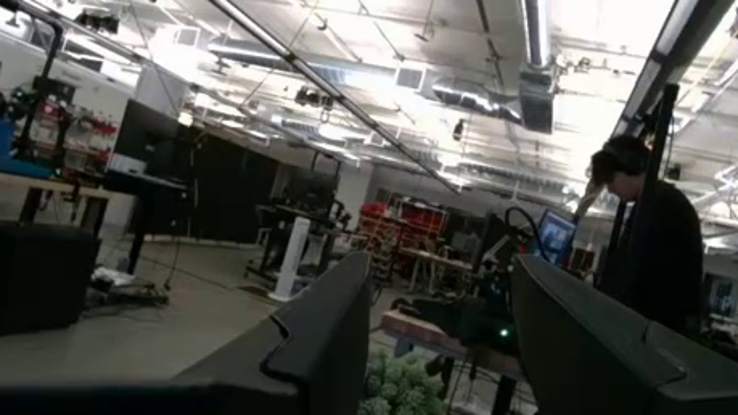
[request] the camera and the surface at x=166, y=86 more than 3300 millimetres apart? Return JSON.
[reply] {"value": true}
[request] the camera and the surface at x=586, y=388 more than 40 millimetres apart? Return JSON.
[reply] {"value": true}
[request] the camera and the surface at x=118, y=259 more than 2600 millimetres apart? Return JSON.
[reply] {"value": true}
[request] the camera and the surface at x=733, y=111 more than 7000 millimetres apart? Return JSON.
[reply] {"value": false}
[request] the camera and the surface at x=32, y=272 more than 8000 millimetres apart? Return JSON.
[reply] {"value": false}
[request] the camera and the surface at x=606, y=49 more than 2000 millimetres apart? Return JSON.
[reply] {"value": true}
